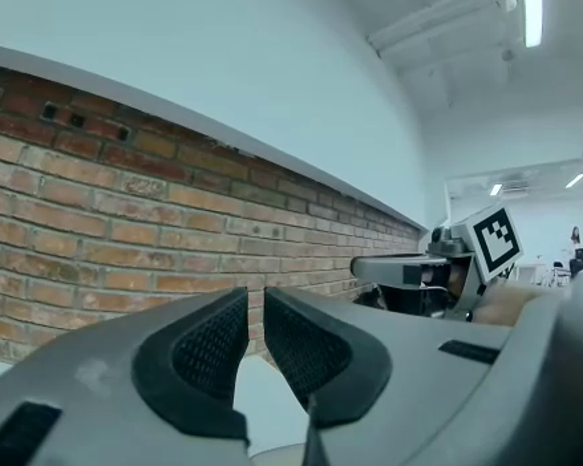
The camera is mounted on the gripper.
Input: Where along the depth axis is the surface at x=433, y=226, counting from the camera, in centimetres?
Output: 233.9 centimetres
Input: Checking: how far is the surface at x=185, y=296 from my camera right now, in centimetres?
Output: 49.4 centimetres
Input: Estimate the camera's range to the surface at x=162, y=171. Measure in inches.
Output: 16.5 inches
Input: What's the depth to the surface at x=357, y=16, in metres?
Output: 1.084 metres
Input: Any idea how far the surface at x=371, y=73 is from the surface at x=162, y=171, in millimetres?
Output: 1450 millimetres
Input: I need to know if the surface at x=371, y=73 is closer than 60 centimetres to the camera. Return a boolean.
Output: false
